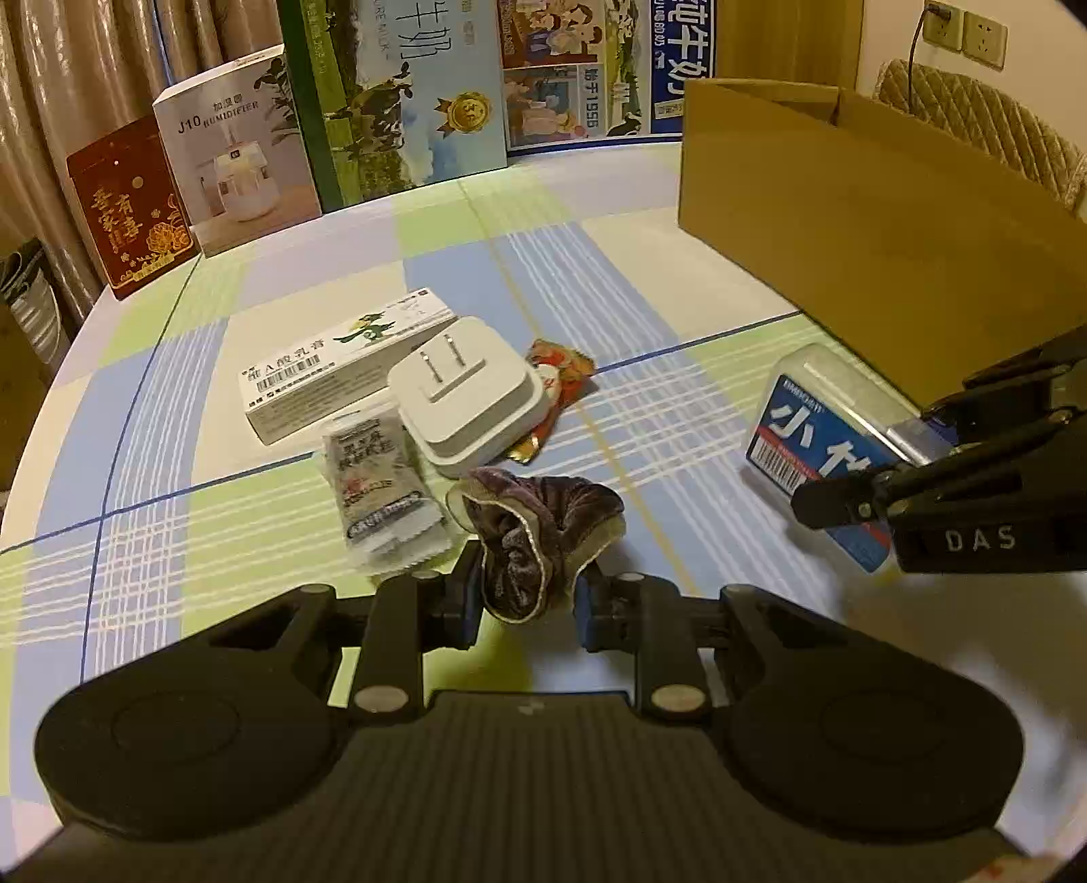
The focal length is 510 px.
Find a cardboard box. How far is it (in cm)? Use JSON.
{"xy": [848, 203], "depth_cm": 22.4}
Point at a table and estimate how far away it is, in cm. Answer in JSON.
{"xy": [611, 271], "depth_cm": 34.1}
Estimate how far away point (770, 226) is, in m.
0.291
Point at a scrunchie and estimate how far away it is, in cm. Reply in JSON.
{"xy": [536, 536], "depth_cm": 12.5}
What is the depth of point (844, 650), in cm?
6.3
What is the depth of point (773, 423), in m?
0.179
